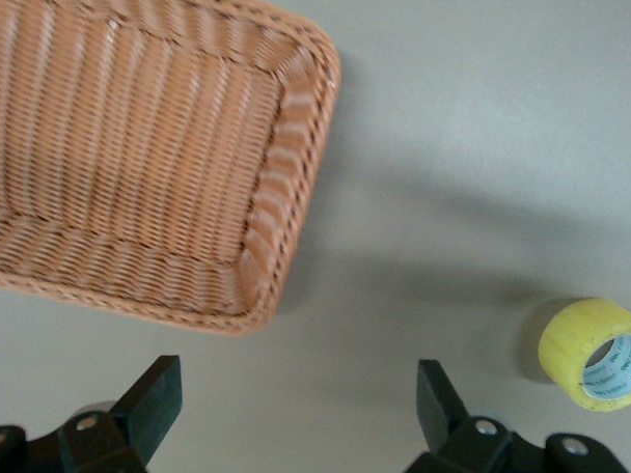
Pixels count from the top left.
pos of the tape relative to cam, x right, y down, z forward, in cm
Answer:
(26.7, 11.6, 39.4)
